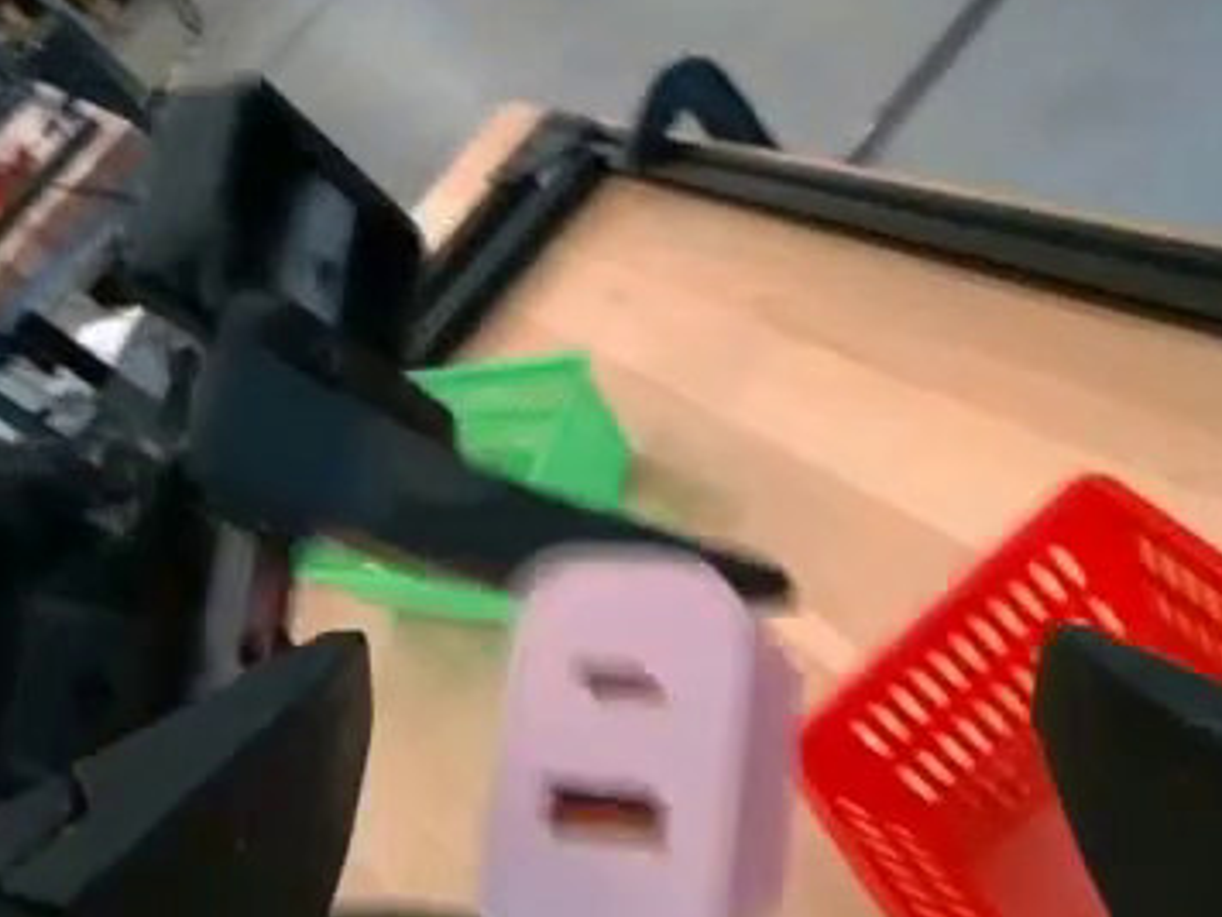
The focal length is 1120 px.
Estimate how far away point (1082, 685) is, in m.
0.099
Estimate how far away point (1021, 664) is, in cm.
30.2
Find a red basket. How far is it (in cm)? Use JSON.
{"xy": [935, 801], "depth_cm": 31.2}
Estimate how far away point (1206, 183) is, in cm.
146.8
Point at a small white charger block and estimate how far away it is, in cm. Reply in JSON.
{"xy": [653, 695], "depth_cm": 12.0}
